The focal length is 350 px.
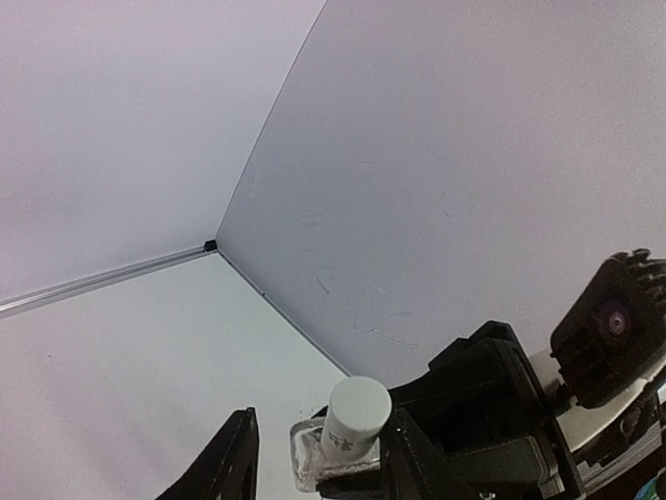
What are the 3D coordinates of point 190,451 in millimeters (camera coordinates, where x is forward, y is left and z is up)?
(426, 192, -300)

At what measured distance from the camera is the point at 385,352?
687mm

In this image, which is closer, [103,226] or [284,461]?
[284,461]

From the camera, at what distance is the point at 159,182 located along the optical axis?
612 millimetres

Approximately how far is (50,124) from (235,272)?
1.728 ft

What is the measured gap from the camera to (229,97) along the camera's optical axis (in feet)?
2.008

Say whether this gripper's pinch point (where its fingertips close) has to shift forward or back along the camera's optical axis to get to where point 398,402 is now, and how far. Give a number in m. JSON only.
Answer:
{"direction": "forward", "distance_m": 0.025}

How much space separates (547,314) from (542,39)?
464 millimetres

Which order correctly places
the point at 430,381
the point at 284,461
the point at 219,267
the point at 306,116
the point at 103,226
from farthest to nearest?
the point at 219,267 > the point at 306,116 > the point at 103,226 > the point at 284,461 > the point at 430,381

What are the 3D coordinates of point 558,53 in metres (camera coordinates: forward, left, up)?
(0.432, -0.380, 0.308)

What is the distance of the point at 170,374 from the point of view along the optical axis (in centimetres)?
51.5

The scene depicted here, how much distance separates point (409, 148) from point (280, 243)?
346 millimetres

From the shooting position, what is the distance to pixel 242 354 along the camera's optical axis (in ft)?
2.059

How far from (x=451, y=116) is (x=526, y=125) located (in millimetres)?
129

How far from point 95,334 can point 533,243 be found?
744mm

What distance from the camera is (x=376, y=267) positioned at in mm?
673

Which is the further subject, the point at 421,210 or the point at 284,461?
the point at 421,210

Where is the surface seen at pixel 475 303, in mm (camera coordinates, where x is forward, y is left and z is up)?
(587, -268, -107)

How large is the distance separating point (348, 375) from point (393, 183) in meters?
0.412

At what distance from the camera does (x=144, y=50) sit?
1.359ft

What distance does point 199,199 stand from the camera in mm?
736

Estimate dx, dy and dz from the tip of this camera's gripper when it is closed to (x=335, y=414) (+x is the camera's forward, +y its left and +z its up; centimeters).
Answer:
(-1.2, -0.2, 0.9)

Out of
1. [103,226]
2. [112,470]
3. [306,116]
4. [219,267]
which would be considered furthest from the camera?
[219,267]

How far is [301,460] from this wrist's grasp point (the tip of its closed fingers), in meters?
0.024

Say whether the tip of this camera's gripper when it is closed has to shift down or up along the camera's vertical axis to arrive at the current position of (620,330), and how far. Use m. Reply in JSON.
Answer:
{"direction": "up", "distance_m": 0.025}

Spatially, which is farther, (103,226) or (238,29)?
(103,226)

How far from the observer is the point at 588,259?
18.60 inches
